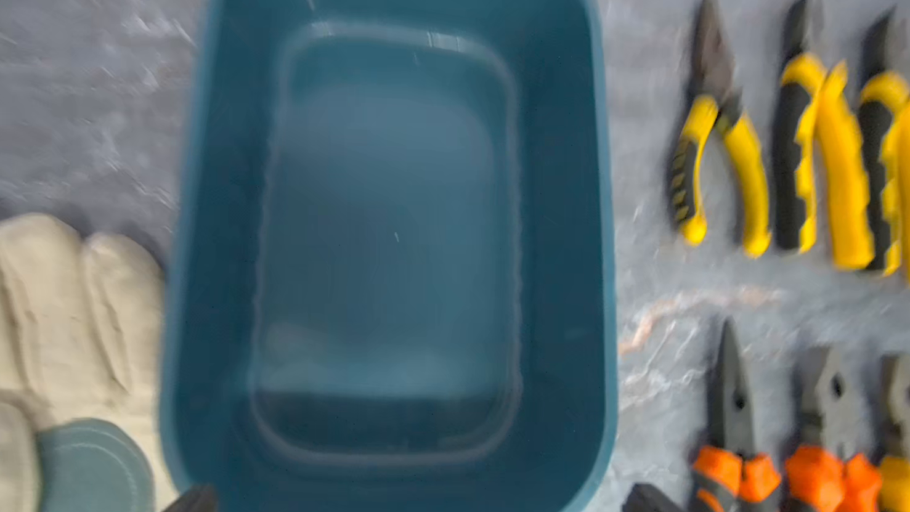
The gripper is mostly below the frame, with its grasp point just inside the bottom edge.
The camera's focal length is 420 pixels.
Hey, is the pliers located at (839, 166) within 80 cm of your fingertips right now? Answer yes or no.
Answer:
Yes
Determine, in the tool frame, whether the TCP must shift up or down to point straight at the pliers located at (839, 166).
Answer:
Up
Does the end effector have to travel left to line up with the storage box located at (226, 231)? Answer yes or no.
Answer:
Yes
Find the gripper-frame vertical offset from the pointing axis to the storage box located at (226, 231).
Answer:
Up 0.9 in
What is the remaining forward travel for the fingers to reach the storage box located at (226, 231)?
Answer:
4.0 in
